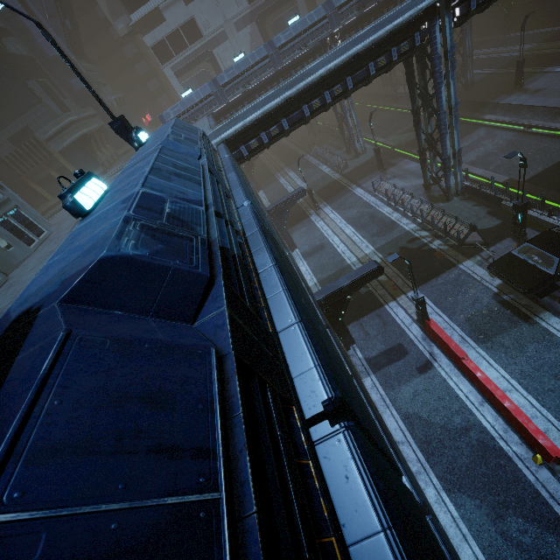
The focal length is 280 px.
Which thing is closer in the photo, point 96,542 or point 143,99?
point 96,542

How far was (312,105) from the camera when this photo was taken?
1530cm

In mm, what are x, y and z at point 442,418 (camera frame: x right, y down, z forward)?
(7169, 6126, 12367)

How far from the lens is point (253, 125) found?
14.9 metres

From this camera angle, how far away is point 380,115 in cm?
4172

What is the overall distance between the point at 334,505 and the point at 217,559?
1523mm

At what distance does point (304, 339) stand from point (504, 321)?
49.1ft

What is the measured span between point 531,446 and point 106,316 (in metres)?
14.9

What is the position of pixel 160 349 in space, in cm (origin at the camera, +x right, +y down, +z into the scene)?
(-79, 46, 185)

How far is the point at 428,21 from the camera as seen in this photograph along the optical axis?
14.5 meters

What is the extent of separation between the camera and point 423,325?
15.4 metres

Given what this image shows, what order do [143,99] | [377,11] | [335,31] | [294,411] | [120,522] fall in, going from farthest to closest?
[143,99] > [335,31] > [377,11] > [294,411] > [120,522]

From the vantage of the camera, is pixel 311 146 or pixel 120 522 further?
pixel 311 146

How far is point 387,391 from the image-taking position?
14.2 m

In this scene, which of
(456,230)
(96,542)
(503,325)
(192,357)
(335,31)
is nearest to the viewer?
(96,542)

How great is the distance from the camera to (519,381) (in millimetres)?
11992

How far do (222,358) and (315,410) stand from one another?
1.36 metres

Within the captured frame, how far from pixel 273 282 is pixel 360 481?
2.96m

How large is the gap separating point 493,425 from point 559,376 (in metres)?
3.42

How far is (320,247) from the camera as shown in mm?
24844

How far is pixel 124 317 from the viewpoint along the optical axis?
2.20 meters

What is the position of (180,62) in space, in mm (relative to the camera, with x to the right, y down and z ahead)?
(-15473, -33878, 43625)

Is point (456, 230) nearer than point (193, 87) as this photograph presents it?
Yes
